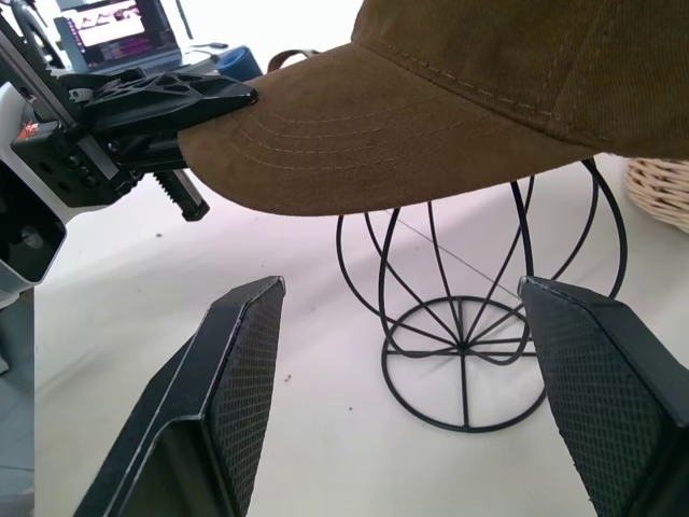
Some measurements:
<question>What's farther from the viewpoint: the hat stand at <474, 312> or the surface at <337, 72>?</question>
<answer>the hat stand at <474, 312></answer>
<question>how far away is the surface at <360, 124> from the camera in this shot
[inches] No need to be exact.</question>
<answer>about 6 in</answer>
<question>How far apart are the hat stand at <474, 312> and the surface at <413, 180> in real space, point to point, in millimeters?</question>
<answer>about 252 mm</answer>
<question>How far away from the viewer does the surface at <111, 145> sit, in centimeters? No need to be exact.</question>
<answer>about 18 cm</answer>
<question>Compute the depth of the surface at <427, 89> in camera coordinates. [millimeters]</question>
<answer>about 145 mm</answer>
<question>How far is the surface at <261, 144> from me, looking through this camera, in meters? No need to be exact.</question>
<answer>about 0.16 m</answer>
